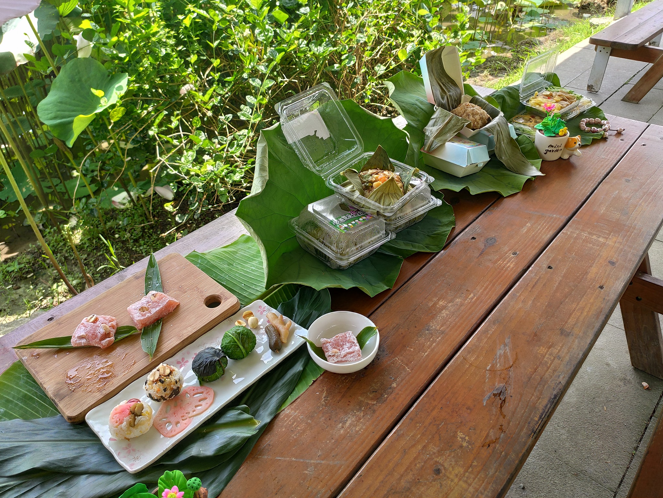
(1) Depth of the white paper box at x=458, y=157 from the viewer?
Solution: 1.169 meters
(2) Need depth of the white ceramic bowl from the camera.
Solution: 0.904 meters
(3) Is the clear plastic food container at x=337, y=145 further back in the scene than the white rectangular plate? Answer yes or no.
Solution: yes
(4) How far does the sticky rice dumpling at x=378, y=180 lie from the point of view of this shot?
Solution: 1.042 meters
(5) distance camera the surface at x=545, y=373
Solution: 0.836 meters
(6) the surface at x=168, y=78 further than 0.8 meters from cam
Answer yes or no.
Solution: yes
